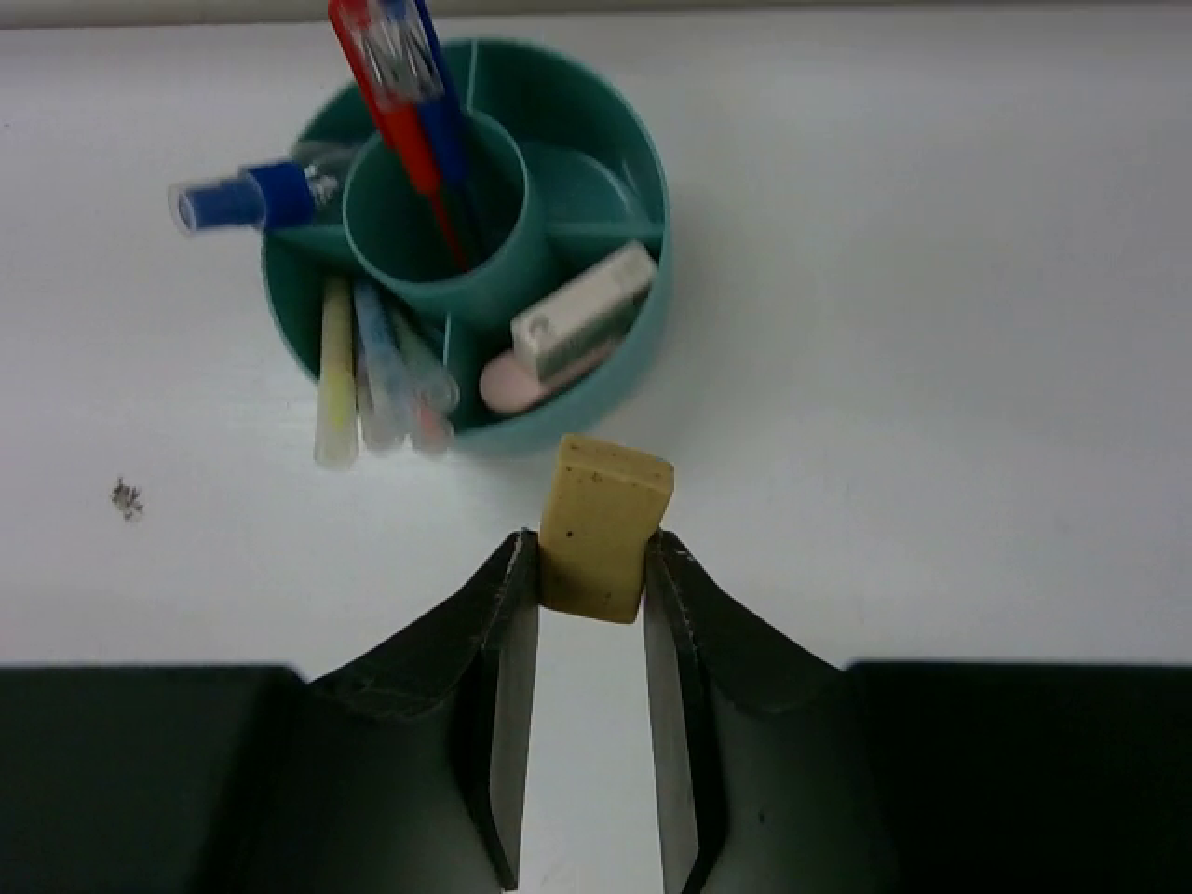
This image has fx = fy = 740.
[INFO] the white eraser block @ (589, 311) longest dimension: 5.8 centimeters
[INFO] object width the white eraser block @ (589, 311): 2.4 centimeters
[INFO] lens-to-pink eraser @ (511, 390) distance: 26.5 centimeters
